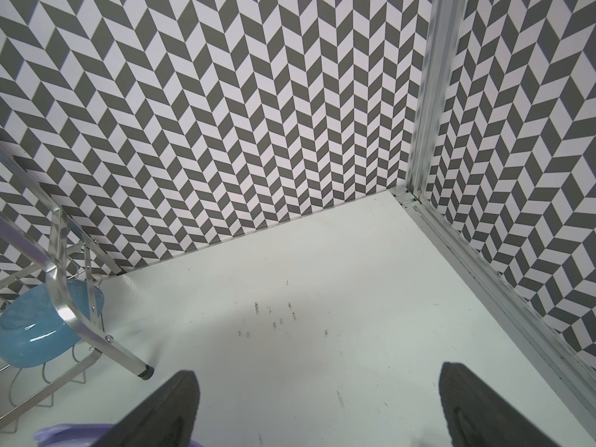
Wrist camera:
the camera and pixel column 485, row 230 less than 70 centimetres apart? -> Yep
Give me the depth of pixel column 412, row 56. -> The distance between the lens and pixel column 412, row 56 is 40.6 centimetres.
What distance separates pixel column 16, row 27 from the camera? -> Measured from the camera, pixel column 16, row 27 is 28.6 centimetres away.
Depth estimate for pixel column 542, row 87, please. -> Along the camera's viewing axis, pixel column 542, row 87 is 28.2 centimetres out.
Quick one: depth of pixel column 496, row 352? -> The camera sees pixel column 496, row 352 at a depth of 29.2 centimetres.
How far is pixel column 542, row 87 to pixel column 317, row 193? -> The estimated distance from pixel column 317, row 193 to pixel column 542, row 87 is 34.4 centimetres.
Looking at this photo, is pixel column 264, row 313 farther from the camera than pixel column 317, row 193? -> Nope
